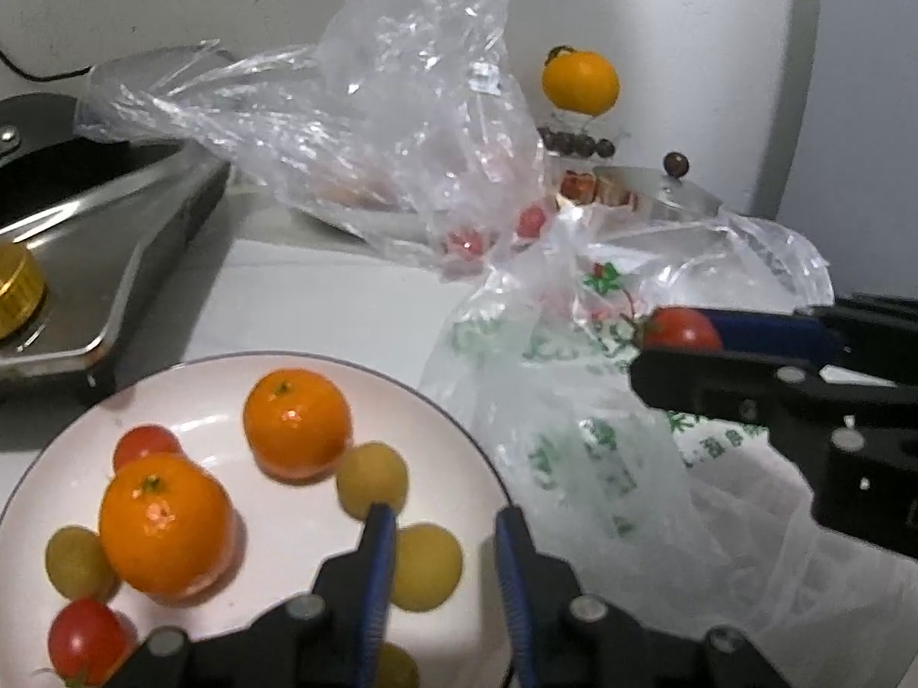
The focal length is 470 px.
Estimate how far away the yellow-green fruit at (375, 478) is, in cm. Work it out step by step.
Actual size ≈ 2.4 cm
Edges: (336, 486), (407, 473)
Size in pixels = sqrt((407 - 336)^2 + (486 - 473)^2) = 72 px
Distance from the camera = focal length * actual size / size in pixels = 470 * 2.4 / 72 = 15.7 cm
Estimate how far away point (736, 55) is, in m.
0.54
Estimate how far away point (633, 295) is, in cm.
27.6
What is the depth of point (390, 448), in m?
0.15
